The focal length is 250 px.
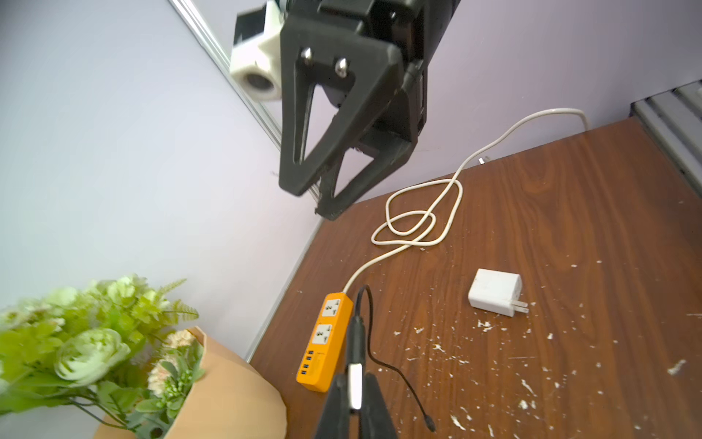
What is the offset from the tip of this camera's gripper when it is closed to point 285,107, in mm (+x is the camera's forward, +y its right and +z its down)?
(30, -34, -113)

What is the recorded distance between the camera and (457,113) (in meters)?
0.511

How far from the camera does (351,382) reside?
0.081 meters

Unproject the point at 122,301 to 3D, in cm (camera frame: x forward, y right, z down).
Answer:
(29.6, -27.6, 7.1)

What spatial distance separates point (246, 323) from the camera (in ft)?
1.892

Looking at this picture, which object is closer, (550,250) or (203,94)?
(550,250)

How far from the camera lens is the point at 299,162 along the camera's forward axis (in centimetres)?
12.6

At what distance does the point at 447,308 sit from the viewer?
14.57 inches

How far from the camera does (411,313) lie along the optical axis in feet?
1.298

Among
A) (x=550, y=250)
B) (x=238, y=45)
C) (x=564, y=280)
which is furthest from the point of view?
(x=550, y=250)

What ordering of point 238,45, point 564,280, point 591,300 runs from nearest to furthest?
1. point 238,45
2. point 591,300
3. point 564,280

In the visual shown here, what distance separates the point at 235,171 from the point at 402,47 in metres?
0.580

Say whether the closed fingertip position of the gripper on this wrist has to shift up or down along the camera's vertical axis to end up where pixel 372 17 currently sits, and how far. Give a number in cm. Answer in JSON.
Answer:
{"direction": "up", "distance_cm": 14.1}

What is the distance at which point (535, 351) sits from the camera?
0.919 feet

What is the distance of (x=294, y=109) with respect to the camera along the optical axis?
0.403 feet

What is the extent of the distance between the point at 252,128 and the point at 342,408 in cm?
70.6

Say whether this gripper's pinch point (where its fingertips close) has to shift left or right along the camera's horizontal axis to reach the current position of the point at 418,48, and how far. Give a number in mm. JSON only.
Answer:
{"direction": "right", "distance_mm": 31}

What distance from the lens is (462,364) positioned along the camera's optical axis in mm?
311

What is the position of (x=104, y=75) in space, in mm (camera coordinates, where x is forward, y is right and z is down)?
(426, -427, -264)

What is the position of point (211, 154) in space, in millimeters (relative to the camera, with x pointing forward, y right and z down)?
(557, -318, -177)

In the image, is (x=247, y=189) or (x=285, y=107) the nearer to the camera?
(x=285, y=107)

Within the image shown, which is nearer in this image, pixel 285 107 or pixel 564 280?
pixel 285 107

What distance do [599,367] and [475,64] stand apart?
46.5cm

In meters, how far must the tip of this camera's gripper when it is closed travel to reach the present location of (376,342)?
0.322

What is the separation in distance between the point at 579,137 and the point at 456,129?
21.1 cm

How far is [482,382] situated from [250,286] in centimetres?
50.6

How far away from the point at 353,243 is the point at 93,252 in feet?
1.552
